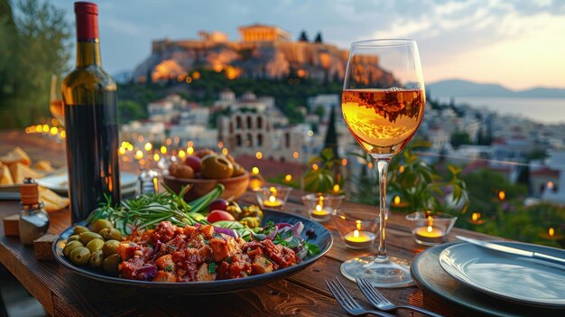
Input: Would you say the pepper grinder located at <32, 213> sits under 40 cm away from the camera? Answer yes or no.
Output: No.
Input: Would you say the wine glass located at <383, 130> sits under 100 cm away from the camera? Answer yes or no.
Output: Yes.
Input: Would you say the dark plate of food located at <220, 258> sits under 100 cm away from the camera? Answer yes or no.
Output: Yes.
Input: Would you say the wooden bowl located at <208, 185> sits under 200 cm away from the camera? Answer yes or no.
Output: Yes.
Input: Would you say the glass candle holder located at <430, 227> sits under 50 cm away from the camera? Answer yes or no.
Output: No.
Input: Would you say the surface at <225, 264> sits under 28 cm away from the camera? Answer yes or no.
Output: No.
